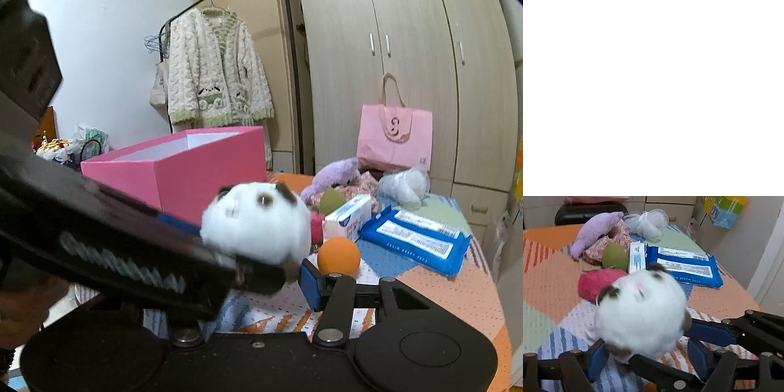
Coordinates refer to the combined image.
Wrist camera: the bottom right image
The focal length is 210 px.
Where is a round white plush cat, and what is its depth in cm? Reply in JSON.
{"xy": [641, 315], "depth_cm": 13.7}
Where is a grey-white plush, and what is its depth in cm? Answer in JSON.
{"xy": [650, 224], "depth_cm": 40.0}
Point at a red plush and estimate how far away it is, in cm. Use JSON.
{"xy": [594, 285], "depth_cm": 24.5}
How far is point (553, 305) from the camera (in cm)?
24.7
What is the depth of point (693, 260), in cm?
34.4
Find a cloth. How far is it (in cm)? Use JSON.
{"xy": [543, 276], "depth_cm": 28.8}
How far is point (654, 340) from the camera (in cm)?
13.9
